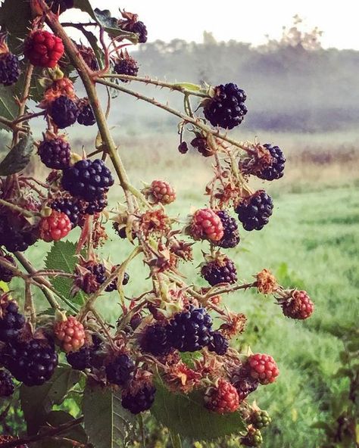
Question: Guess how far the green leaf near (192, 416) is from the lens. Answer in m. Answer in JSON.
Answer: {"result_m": 0.409}

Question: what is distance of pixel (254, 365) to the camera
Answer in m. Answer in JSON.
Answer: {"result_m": 0.403}

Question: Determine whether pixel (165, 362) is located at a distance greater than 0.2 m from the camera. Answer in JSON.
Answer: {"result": true}

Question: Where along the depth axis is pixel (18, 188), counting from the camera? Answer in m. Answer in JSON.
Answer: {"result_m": 0.364}

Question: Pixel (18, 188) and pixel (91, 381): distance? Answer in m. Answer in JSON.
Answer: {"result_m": 0.083}

